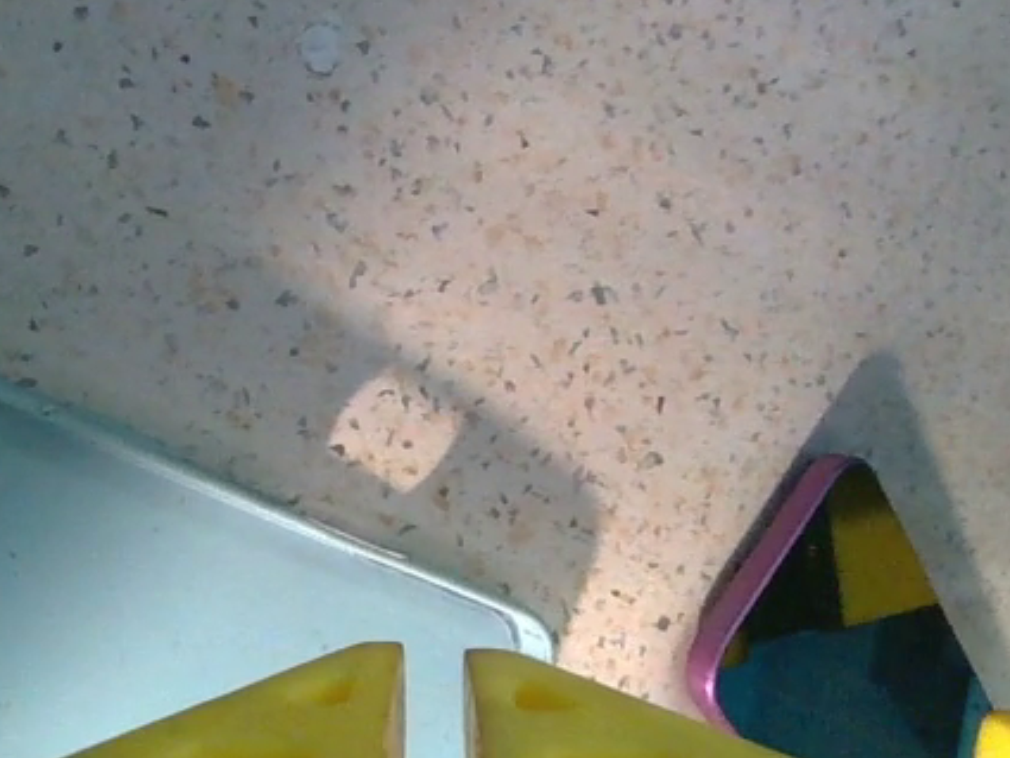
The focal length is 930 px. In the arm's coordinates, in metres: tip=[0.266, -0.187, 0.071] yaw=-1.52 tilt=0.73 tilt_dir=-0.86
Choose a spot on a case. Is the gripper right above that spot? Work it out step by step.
Case: pixel (20, 599)
Spot straight below the gripper: (212, 562)
Error right in the image: about -0.027 m
Error up in the image: about -0.002 m
Image right, in the arm's axes = (cos(yaw), sin(yaw)) = (cos(-1.52), sin(-1.52)) = (0.051, -0.999)
Image up, in the arm's axes = (-sin(yaw), cos(yaw)) = (0.999, 0.051)
Move = error right * image right + error up * image up = -0.027 * (0.051, -0.999) + (-0.002) * (0.999, 0.051) = (-0.003, 0.027) m
Target = tip + move = (0.266, -0.187) + (-0.003, 0.027) = (0.263, -0.160) m
Length of the move = sqrt((-0.003)^2 + 0.027^2) = 0.027 m
Lined up (within 0.02 m)? 0.027 >= 0.02, so no
